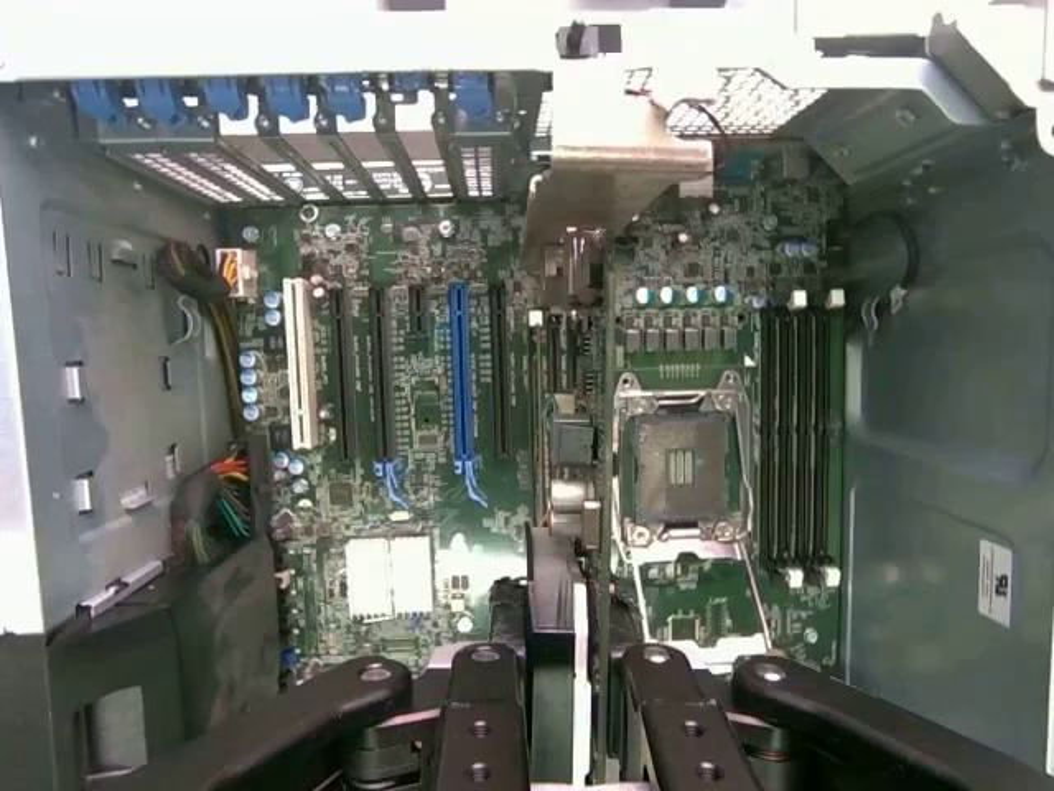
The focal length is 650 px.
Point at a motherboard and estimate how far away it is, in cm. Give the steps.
Position in the image: (445, 412)
Edges: (246, 419), (839, 407)
Span in the image = sqrt((839 - 246)^2 + (419 - 407)^2) = 593 px
Real span ≈ 31.3 cm
Depth = focal length * real span / span in the image = 650 * 31.3 / 593 = 34.3 cm
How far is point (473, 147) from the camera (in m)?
0.24
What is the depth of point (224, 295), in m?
0.29
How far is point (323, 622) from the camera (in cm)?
34.8
